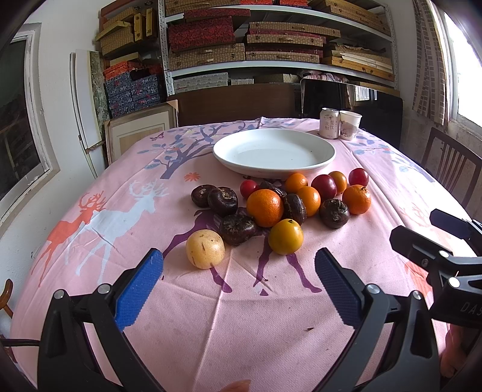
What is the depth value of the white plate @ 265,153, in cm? Estimated at 40.7 centimeters.
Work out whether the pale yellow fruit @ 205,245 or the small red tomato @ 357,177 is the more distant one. The small red tomato, I'd say.
